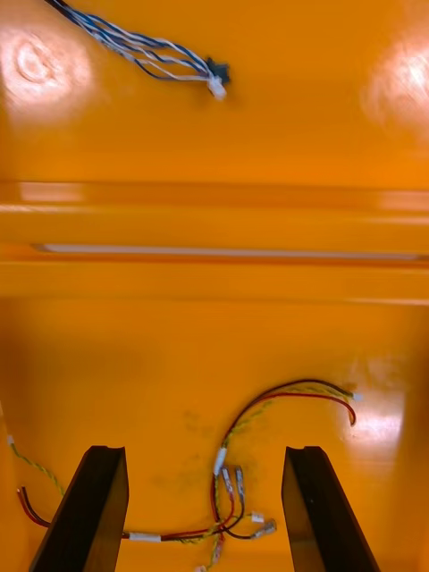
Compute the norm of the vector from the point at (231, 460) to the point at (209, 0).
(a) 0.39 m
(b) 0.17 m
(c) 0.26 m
(c)
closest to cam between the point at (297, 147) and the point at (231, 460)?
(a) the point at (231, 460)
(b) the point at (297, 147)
(b)
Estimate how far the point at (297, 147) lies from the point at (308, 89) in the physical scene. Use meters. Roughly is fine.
0.03 m.
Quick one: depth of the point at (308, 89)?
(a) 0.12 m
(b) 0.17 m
(b)
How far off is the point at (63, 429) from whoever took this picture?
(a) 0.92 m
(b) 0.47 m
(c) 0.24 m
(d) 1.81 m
(c)
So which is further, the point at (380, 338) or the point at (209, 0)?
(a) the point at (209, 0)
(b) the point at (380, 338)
(b)
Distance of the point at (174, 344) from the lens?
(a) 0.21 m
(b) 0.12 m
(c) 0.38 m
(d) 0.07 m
(a)
